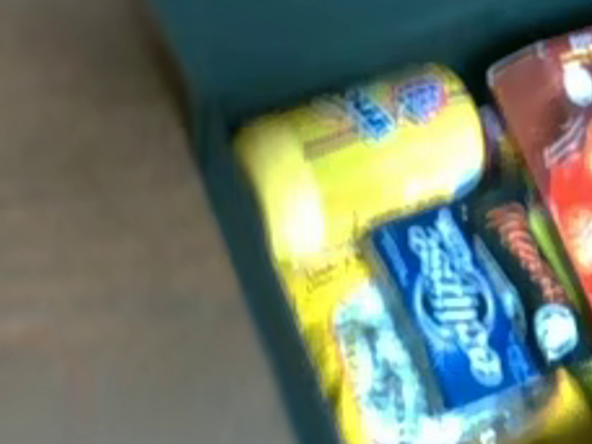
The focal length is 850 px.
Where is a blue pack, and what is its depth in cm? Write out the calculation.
Position in the image: (460, 318)
Opposite edges: (417, 214), (497, 395)
Span in pixels = √((497 - 417)² + (395 - 214)²) = 198 px
True span ≈ 7.3 cm
Distance = focal length · true span / span in pixels = 850 · 7.3 / 198 = 31.3 cm
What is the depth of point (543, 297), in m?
0.32
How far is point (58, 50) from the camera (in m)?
0.40
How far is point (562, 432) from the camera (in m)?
0.33
